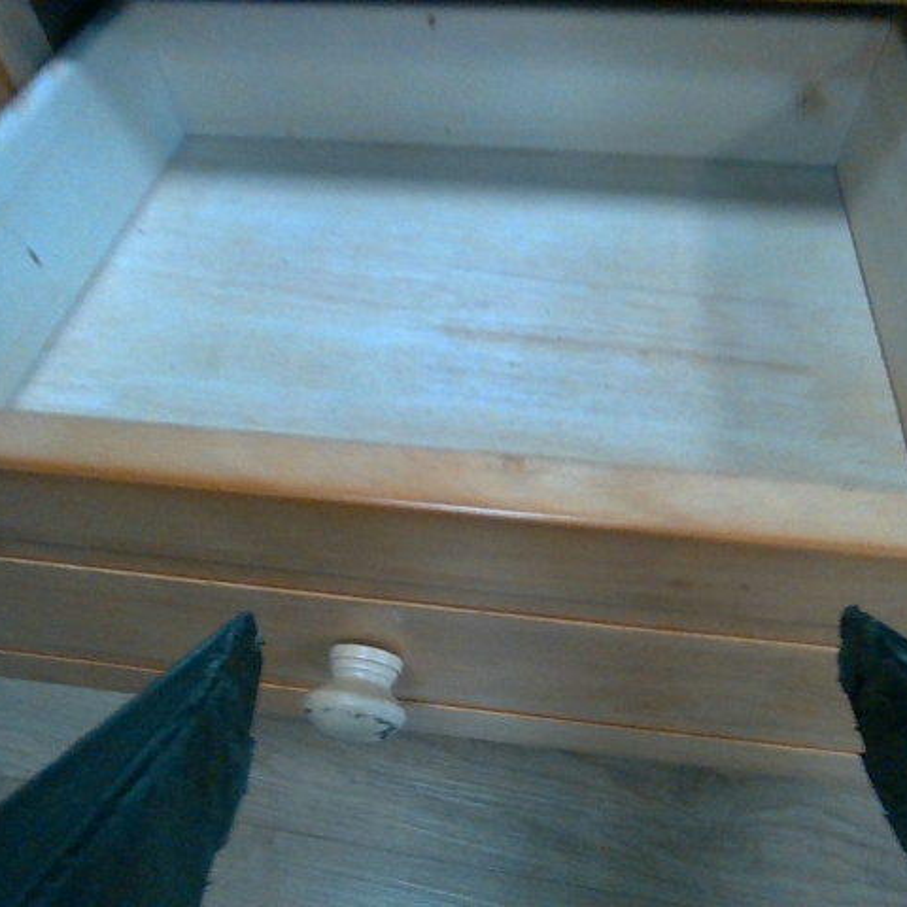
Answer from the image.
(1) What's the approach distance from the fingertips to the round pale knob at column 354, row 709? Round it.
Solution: 5 cm
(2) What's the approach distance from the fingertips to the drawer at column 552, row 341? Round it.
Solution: 21 cm
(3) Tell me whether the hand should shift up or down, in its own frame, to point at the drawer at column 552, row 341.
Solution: down
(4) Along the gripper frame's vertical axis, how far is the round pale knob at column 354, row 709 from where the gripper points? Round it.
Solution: 7 cm down
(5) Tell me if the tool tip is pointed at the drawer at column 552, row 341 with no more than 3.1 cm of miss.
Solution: no
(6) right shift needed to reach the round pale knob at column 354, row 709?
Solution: no
